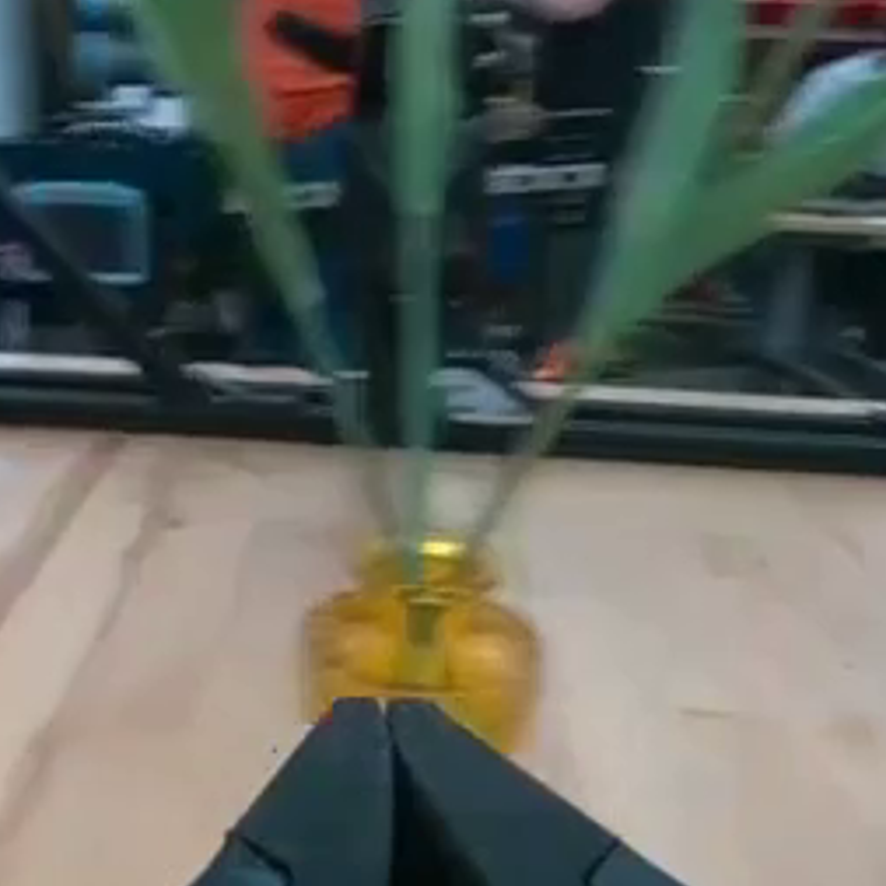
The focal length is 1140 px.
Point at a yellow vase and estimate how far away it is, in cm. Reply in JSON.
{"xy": [411, 642], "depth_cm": 32.2}
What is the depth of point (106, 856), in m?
0.359
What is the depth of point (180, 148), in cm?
266.4
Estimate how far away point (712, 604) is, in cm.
54.1
